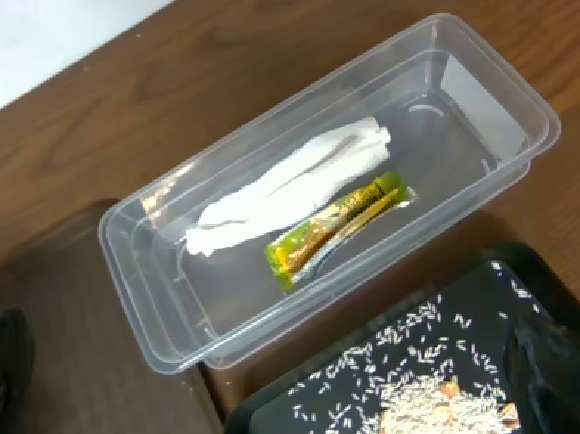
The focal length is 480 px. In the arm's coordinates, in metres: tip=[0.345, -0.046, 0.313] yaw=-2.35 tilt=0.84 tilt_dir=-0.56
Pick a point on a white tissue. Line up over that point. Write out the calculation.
White tissue: at (341, 154)
Where the gripper would land: (358, 366)
Error right in the picture ≈ -0.002 m
Error up in the picture ≈ 0.170 m
Picture right, in the arm's axes = (cos(yaw), sin(yaw)) = (cos(-2.35), sin(-2.35)) = (-0.703, -0.711)
Picture up, in the arm's axes = (-sin(yaw), cos(yaw)) = (0.711, -0.703)
Move = error right × picture right + error up × picture up = -0.002 × (-0.703, -0.711) + 0.170 × (0.711, -0.703) = (0.122, -0.118) m
Goal = tip + move = (0.345, -0.046) + (0.122, -0.118) = (0.467, -0.164) m
Distance to move = √(0.122² + (-0.118)²) = 0.170 m
Lined up to begin with (within 0.02 m)? 0.170 ≥ 0.02, so no
